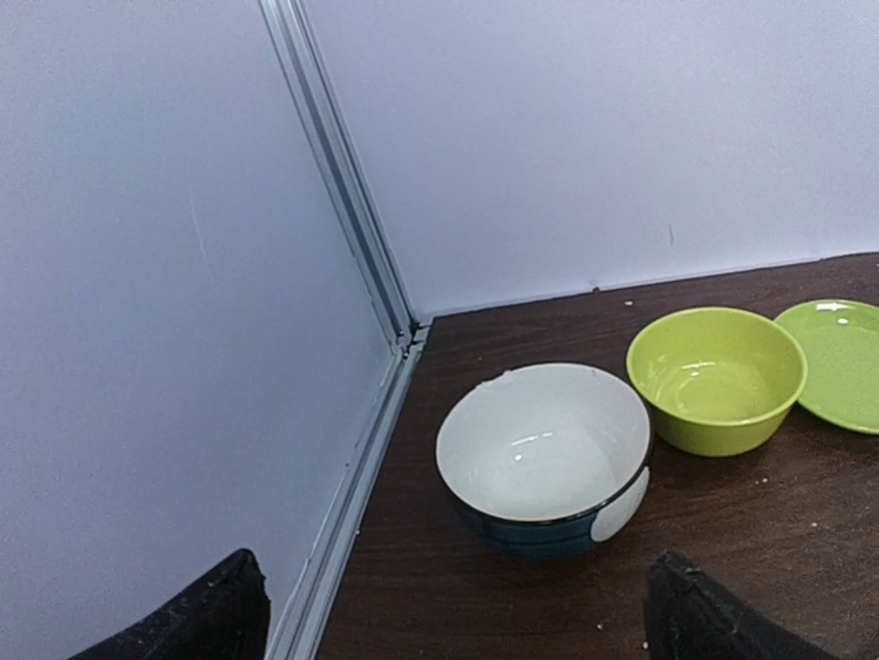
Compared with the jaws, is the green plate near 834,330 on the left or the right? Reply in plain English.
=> For the green plate near 834,330, it's right.
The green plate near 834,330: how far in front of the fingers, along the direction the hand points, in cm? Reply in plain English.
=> 20.2 centimetres more.
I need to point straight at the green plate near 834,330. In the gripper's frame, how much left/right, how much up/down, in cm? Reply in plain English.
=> Shift 30.3 centimetres right and 2.0 centimetres down.
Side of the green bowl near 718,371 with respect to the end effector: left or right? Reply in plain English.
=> Should be right.
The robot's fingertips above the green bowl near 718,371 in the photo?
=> No.
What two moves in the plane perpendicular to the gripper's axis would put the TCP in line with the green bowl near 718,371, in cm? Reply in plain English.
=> It's 18.2 centimetres right and 4.7 centimetres down in the gripper's frame.
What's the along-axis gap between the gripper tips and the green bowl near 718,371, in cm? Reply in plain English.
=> The green bowl near 718,371: 18.8 centimetres.
